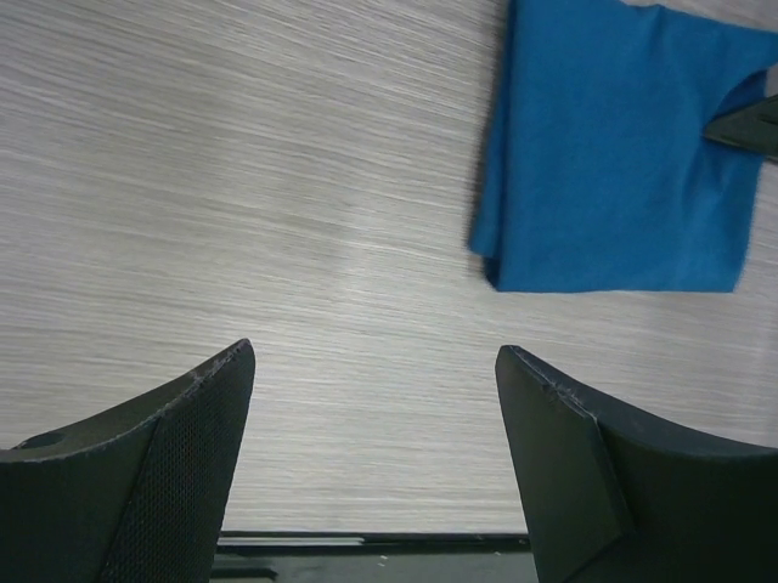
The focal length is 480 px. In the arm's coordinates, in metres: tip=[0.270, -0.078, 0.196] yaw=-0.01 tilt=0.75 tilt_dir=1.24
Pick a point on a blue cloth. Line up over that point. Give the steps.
Blue cloth: pixel (609, 193)
Spot straight below the gripper: (304, 276)
Gap right in the picture ≈ 0.214 m
Gap up in the picture ≈ 0.057 m
Picture right, in the arm's axes = (cos(yaw), sin(yaw)) = (cos(-0.01), sin(-0.01)) = (1.000, -0.010)
Picture up, in the arm's axes = (-sin(yaw), cos(yaw)) = (0.010, 1.000)
Move = gap right × picture right + gap up × picture up = 0.214 × (1.000, -0.010) + 0.057 × (0.010, 1.000) = (0.215, 0.055) m
New position = tip + move = (0.270, -0.078) + (0.215, 0.055) = (0.485, -0.023) m
Length of the move = √(0.215² + 0.055²) = 0.222 m
Already lined up (within 0.02 m)? 0.222 ≥ 0.02, so no
